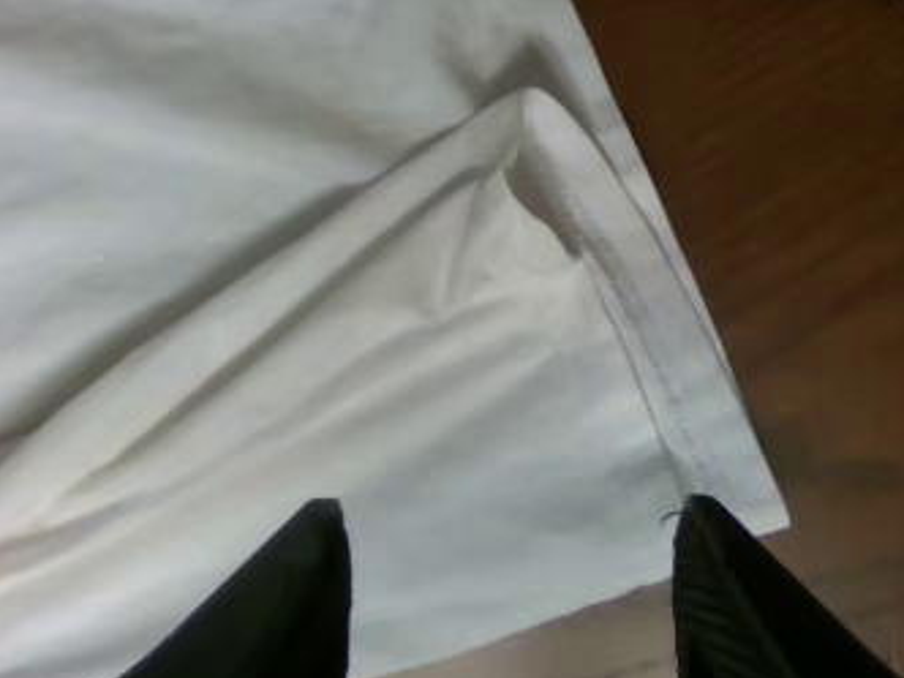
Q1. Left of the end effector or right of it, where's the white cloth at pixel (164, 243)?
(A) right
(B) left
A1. B

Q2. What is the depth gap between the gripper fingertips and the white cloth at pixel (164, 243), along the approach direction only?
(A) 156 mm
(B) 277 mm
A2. A

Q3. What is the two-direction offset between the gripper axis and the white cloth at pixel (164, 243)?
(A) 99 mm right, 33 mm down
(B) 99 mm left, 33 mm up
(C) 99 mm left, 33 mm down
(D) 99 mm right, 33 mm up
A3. C

